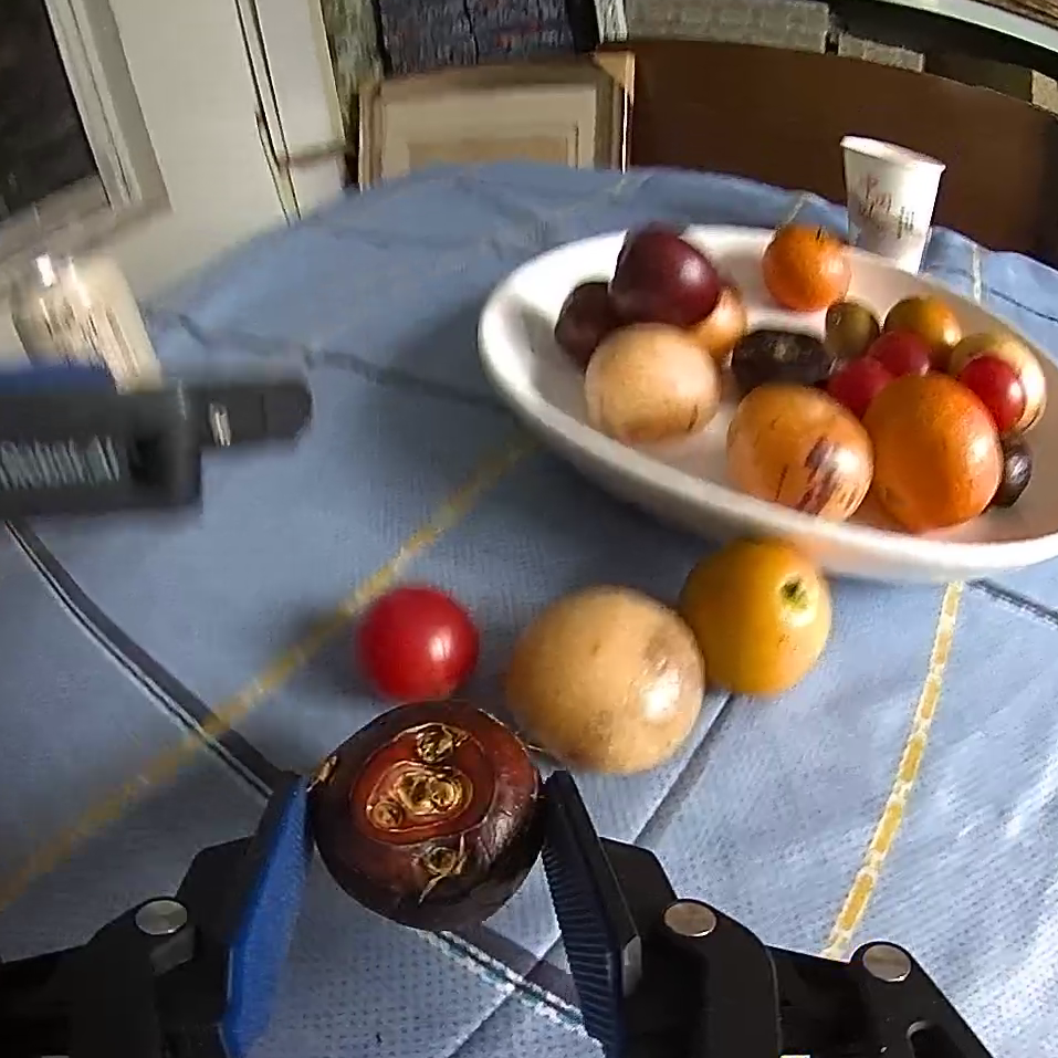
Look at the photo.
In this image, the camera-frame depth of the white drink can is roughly 28 cm.
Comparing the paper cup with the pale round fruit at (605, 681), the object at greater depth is the paper cup.
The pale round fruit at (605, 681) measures 4 cm across.
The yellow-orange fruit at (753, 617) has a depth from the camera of 14 cm.
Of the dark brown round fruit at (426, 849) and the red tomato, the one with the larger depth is the red tomato.
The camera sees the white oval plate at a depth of 26 cm.
